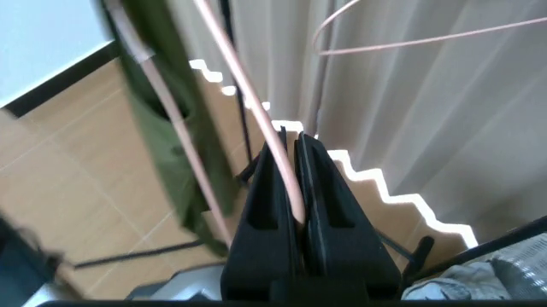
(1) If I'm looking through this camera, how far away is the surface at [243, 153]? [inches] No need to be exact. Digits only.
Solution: 49
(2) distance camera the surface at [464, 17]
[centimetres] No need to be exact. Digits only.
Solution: 56
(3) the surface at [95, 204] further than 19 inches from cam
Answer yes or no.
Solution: Yes.
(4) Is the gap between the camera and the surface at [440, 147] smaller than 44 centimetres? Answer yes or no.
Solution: No.
